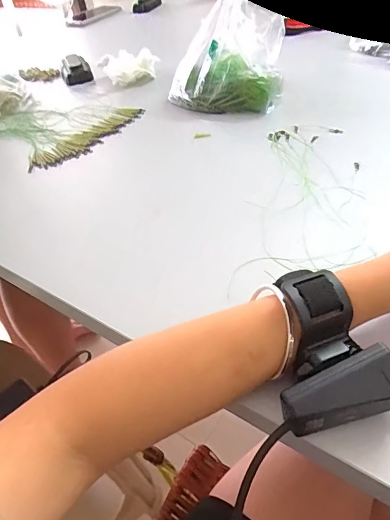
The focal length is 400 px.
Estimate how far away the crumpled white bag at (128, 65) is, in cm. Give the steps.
Edge pixels: (104, 73), (158, 58)
Real size ≈ 10.1 cm
Size in pixels = √((158 - 104)² + (73 - 58)²) = 56 px
Depth = focal length × real size / size in pixels = 400 × 10.1 / 56 = 72.1 cm
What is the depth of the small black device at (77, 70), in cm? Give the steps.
Edge pixels: (60, 73), (92, 73)
Real size ≈ 5.9 cm
Size in pixels = 92 - 60 = 32 px
Depth = focal length × real size / size in pixels = 400 × 5.9 / 32 = 73.8 cm
